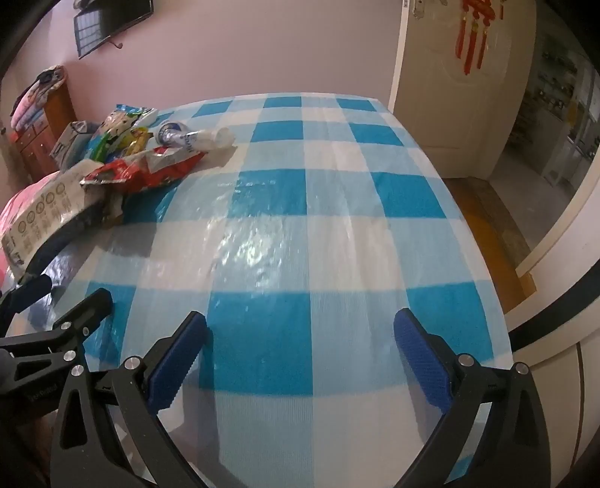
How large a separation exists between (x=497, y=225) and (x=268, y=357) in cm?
153.1

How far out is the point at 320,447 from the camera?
0.075m

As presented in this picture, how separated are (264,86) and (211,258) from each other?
1.343 metres

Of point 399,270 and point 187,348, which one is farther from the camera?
point 399,270

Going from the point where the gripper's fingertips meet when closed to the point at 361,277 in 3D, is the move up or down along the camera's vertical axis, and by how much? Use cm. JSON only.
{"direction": "up", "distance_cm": 2.0}

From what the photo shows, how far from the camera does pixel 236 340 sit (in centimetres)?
10.7

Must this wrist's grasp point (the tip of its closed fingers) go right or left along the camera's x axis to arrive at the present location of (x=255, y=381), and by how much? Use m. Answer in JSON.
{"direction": "left", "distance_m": 0.023}

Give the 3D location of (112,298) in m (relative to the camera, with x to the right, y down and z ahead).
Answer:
(-0.129, 0.034, 0.115)

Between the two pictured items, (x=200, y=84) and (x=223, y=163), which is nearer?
(x=223, y=163)

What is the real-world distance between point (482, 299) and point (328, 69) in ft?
4.405

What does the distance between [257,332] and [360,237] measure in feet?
0.282

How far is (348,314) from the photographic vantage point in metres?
0.115

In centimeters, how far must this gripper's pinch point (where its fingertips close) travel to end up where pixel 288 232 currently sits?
5.1

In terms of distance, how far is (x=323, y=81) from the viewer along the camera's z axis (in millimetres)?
1049

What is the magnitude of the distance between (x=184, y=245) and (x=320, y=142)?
0.540 feet

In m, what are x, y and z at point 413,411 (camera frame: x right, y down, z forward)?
(0.054, 0.079, 0.082)

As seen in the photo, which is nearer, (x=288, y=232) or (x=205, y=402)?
(x=205, y=402)

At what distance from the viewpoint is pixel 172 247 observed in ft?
0.462

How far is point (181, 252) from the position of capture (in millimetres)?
138

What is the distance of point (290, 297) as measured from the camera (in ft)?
0.398

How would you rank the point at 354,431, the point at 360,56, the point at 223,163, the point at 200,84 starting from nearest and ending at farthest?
the point at 354,431 → the point at 223,163 → the point at 360,56 → the point at 200,84

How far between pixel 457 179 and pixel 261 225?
1586mm

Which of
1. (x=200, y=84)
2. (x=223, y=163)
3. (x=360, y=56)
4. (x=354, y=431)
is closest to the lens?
(x=354, y=431)

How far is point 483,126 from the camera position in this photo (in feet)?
2.957

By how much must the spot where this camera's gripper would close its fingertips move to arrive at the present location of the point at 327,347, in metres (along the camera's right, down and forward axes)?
(0.011, 0.011, -0.024)

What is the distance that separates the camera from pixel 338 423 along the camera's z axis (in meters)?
0.082

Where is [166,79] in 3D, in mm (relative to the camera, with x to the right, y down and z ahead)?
(-835, -1039, 945)
